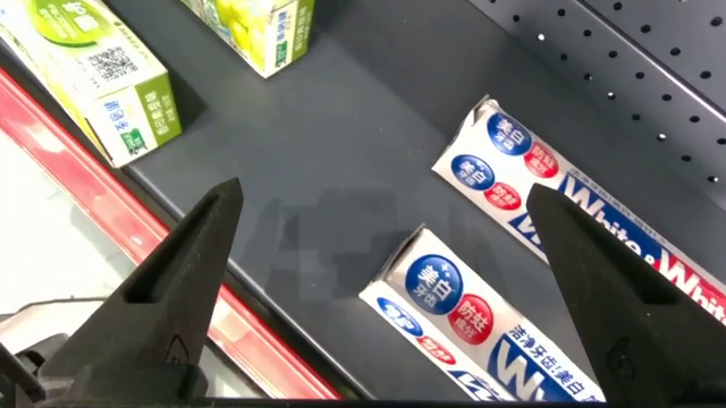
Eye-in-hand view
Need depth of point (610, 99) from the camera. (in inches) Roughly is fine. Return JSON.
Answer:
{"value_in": 12}
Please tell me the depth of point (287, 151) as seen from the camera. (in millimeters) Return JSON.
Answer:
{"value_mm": 222}
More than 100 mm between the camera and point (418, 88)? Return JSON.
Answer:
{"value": true}
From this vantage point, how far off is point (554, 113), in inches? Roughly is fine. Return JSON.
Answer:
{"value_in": 11}
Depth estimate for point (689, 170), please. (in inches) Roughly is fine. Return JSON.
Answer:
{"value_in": 11}
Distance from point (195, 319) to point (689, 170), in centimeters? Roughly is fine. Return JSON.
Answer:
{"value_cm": 36}
